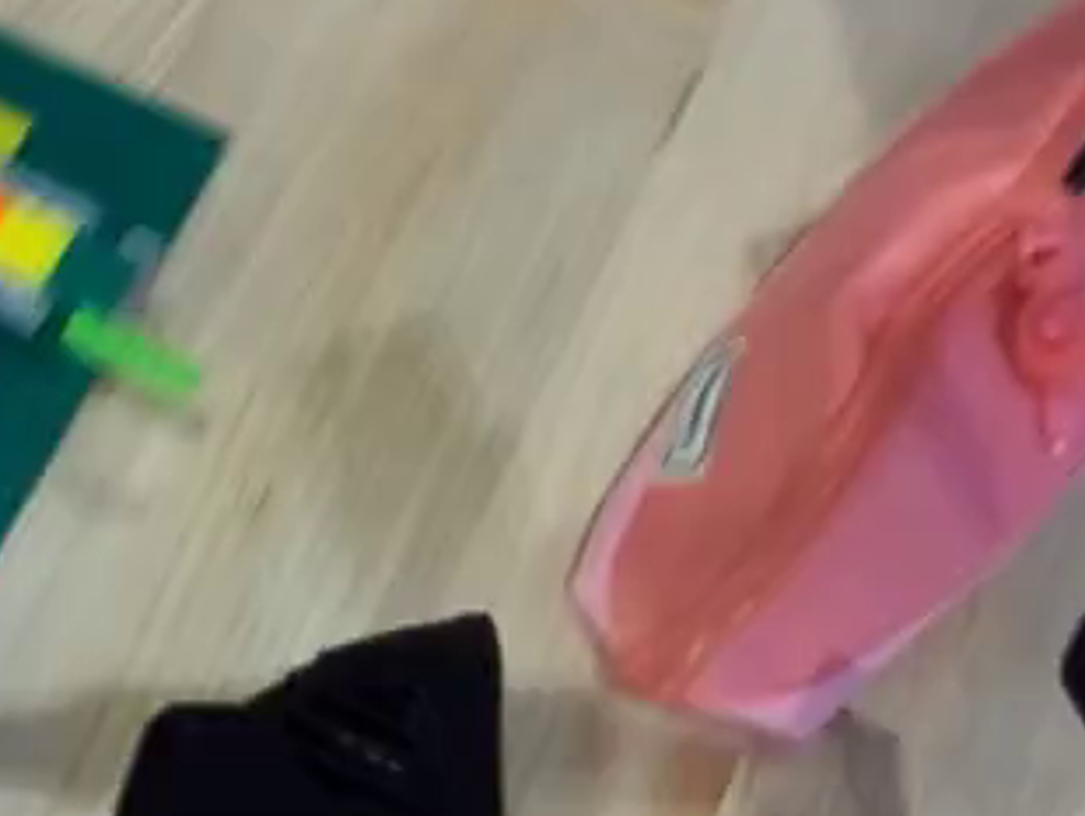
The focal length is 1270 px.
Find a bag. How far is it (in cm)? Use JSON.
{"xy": [876, 436], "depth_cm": 27.3}
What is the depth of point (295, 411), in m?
0.351
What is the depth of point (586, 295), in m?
0.366
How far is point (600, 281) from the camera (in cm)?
36.8
